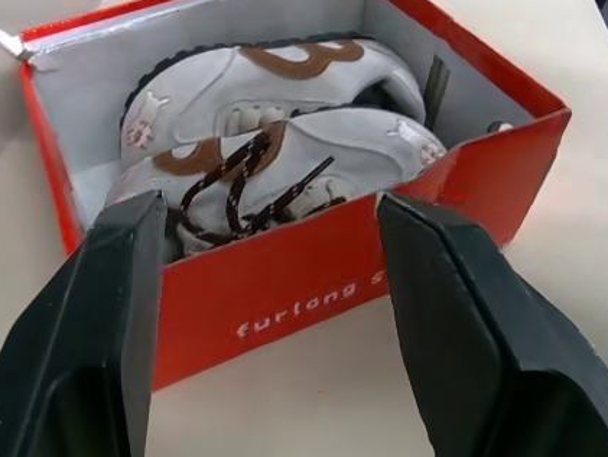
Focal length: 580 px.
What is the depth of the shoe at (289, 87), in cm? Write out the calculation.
Physical span ≈ 14.6 cm
Opposite edges: (124, 113), (407, 70)
Span in pixels = sqrt((407 - 124)^2 + (113 - 70)^2) = 286 px
Depth = focal length * physical span / span in pixels = 580 * 14.6 / 286 = 29.6 cm
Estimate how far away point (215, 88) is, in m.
0.28
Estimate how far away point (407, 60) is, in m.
0.31
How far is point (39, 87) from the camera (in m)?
0.30
